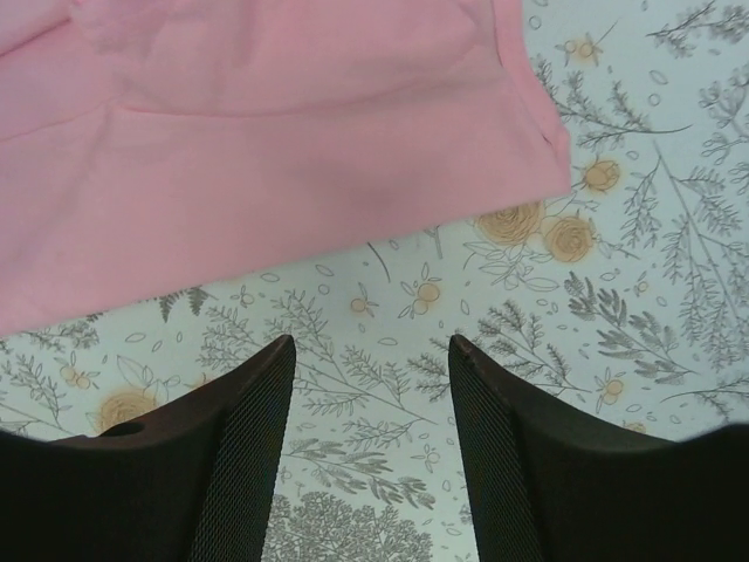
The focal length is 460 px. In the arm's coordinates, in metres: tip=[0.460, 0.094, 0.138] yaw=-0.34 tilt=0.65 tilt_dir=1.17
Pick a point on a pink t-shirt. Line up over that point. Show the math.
Pink t-shirt: at (191, 143)
Spot straight below the gripper: (365, 273)
Gap right in the picture ≈ -0.093 m
Gap up in the picture ≈ 0.073 m
Picture right, in the arm's axes = (cos(yaw), sin(yaw)) = (cos(-0.34), sin(-0.34)) = (0.943, -0.333)
Picture up, in the arm's axes = (-sin(yaw), cos(yaw)) = (0.333, 0.943)
Move = gap right × picture right + gap up × picture up = -0.093 × (0.943, -0.333) + 0.073 × (0.333, 0.943) = (-0.063, 0.100) m
New position = tip + move = (0.460, 0.094) + (-0.063, 0.100) = (0.397, 0.194) m
Length of the move = √((-0.063)² + 0.100²) = 0.118 m
Lined up before the move (within 0.02 m)? 0.118 ≥ 0.02, so no
